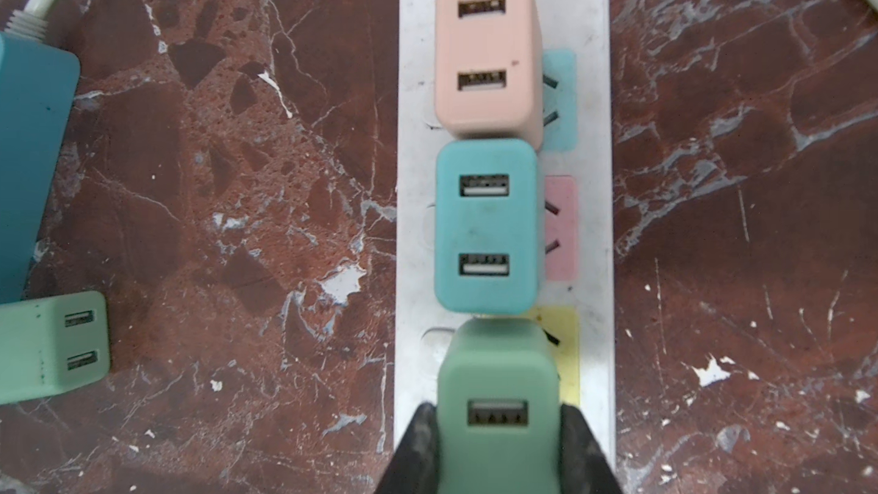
**Question:** In a horizontally flipped copy of this photo, which side would the pink plug at column 487, row 50 be on compared with the spare green plug at column 40, row 349, left or right? Answer in JSON.
**Answer:** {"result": "left"}

**Question:** If you edit the photo so the spare green plug at column 40, row 349 and the teal plug at column 487, row 225 trade places, would the teal plug at column 487, row 225 then be on the left or right of the spare green plug at column 40, row 349? Answer in JSON.
**Answer:** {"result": "left"}

**Question:** If pixel size alone were used to judge real size, would that method overestimate or underestimate the spare green plug at column 40, row 349 relative to the teal plug at column 487, row 225? Answer in JSON.
**Answer:** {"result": "underestimate"}

**Question:** If the camera focused exactly on the spare green plug at column 40, row 349, would the pink plug at column 487, row 50 be blurred because it lies in front of the focus or behind the focus? Answer in JSON.
**Answer:** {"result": "in front of the focus"}

